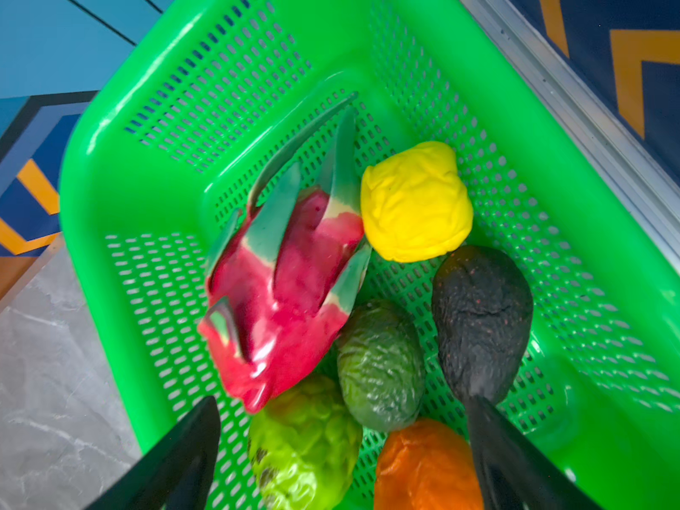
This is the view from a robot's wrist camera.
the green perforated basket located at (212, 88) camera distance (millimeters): 209
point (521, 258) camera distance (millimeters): 166
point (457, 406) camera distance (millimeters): 208
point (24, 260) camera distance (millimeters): 402
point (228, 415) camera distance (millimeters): 212
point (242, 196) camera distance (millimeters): 268
